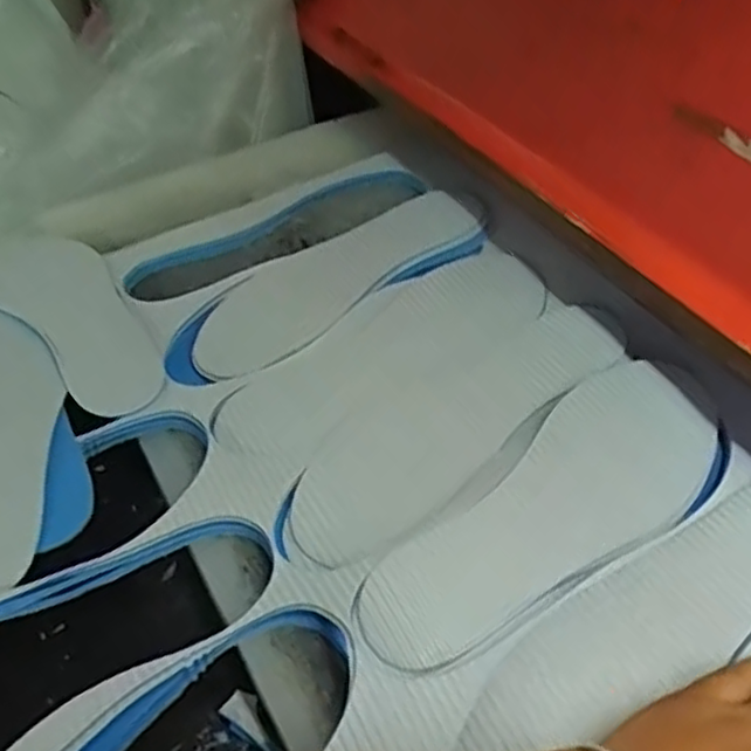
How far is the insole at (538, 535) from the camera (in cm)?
44.2
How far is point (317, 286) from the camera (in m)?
0.574
